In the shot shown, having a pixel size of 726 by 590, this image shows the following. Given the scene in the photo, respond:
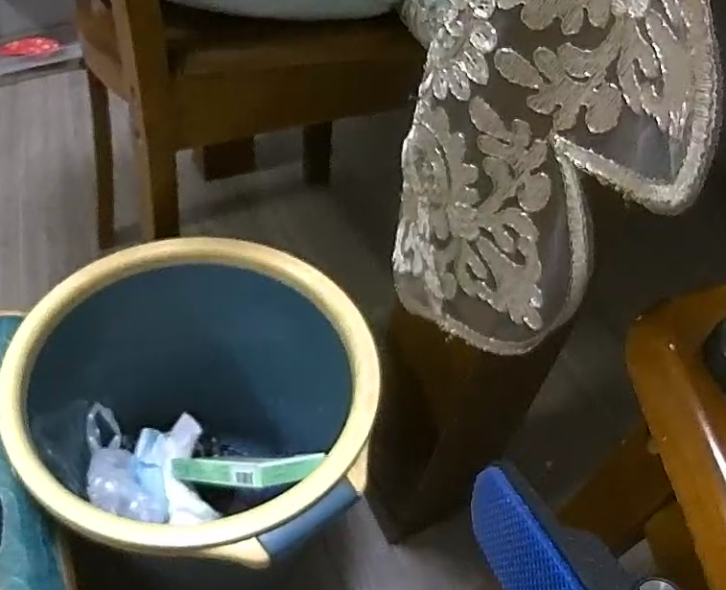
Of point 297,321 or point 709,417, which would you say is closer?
point 709,417

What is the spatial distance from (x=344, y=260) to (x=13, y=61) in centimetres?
107.3

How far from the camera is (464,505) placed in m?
0.602

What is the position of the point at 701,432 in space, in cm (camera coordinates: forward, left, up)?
(19.2, -13.0, -4.9)

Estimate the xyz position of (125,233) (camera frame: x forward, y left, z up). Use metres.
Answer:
(0.866, 0.369, 0.099)

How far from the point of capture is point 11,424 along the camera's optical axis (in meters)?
0.318

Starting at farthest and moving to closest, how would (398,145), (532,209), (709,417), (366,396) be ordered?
(398,145) > (366,396) > (532,209) > (709,417)

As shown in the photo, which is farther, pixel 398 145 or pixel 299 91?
pixel 398 145

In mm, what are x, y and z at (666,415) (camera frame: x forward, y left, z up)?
(207, -121, -45)

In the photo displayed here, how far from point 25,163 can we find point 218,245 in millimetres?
773

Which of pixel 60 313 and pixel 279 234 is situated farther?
pixel 279 234

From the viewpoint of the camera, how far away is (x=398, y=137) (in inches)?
46.05

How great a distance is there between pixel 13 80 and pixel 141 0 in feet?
4.056

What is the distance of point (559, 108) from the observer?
244mm

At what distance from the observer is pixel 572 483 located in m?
0.652

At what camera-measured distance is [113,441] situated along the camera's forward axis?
0.478 metres

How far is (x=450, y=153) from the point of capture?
11.82 inches

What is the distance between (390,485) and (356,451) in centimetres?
22.0

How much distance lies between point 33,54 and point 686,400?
1565 millimetres

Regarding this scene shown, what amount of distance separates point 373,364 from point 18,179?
0.884 meters

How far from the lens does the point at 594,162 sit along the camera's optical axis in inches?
9.50

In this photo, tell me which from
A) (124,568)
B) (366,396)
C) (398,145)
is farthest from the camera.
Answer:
(398,145)

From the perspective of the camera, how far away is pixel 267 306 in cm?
48.2
